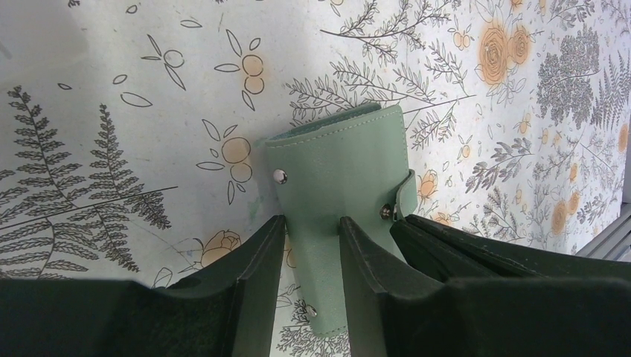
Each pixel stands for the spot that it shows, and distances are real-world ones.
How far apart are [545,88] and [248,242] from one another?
320 millimetres

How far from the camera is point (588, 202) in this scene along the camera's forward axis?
0.401 meters

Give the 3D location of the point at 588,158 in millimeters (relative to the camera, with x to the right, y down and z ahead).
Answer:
(325, -28, 379)

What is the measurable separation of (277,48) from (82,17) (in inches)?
2.76

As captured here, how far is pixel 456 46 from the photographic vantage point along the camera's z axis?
21.2 cm

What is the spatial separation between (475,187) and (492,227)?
49 mm

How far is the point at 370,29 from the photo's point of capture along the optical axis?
6.66 inches

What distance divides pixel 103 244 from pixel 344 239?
0.088 metres

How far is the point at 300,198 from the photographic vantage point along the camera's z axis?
0.144 metres

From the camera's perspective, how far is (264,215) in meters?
0.148

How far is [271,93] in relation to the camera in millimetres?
142

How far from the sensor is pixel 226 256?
0.095 metres

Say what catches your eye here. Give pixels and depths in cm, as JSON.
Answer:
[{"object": "card holder", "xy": [342, 163], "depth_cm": 14.7}]

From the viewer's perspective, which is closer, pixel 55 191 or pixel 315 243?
pixel 55 191

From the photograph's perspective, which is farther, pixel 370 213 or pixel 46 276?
pixel 370 213

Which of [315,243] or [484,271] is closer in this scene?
[484,271]

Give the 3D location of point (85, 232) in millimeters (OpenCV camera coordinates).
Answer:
(-80, 17, 109)

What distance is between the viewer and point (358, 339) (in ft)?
0.298
